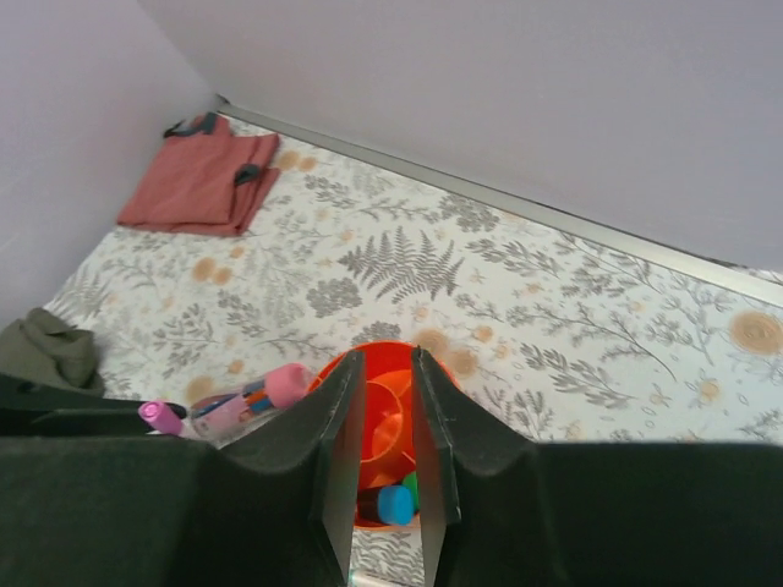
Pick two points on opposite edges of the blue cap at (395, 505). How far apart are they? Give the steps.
Actual size ≈ 2.4 cm
Endpoints: (395, 486), (395, 524)
Size in pixels = 524 - 486 = 38 px
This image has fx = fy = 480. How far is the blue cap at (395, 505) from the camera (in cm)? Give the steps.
Distance from the camera = focal length × actual size / size in pixels = 480 × 2.4 / 38 = 30.3 cm
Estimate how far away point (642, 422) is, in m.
0.406
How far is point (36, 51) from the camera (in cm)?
66.3
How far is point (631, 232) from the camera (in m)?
0.506
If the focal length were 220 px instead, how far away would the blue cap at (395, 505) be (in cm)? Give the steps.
Distance from the camera = focal length × actual size / size in pixels = 220 × 2.4 / 38 = 13.9 cm
